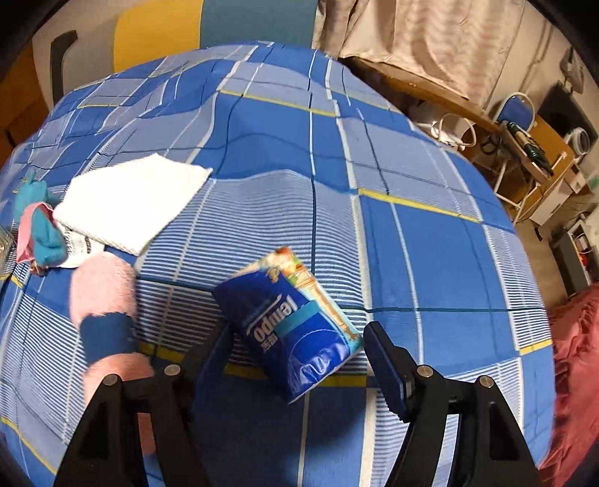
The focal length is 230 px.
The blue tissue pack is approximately 5.0 cm in width.
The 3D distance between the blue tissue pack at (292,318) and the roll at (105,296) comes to 10.5 cm.
